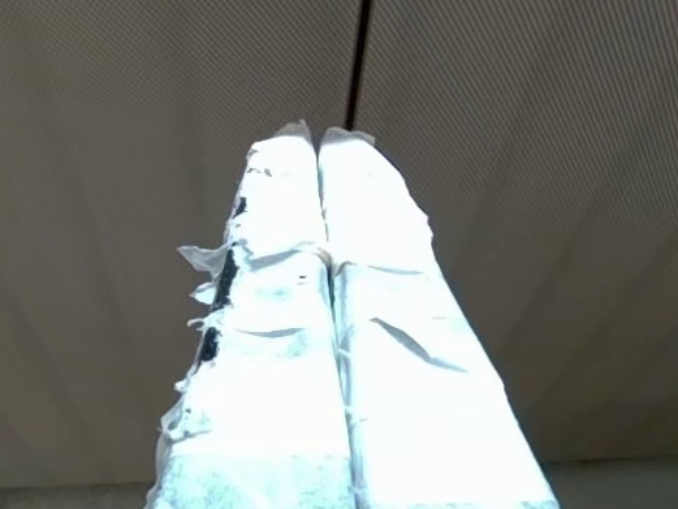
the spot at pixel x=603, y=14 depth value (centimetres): 25.1
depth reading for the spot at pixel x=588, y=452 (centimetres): 70.5
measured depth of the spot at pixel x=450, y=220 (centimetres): 34.9
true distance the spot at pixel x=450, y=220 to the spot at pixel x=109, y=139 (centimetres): 14.3
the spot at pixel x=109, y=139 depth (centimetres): 27.9
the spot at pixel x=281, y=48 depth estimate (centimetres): 24.9
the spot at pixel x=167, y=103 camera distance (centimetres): 26.5
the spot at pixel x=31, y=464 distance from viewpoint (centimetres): 60.9
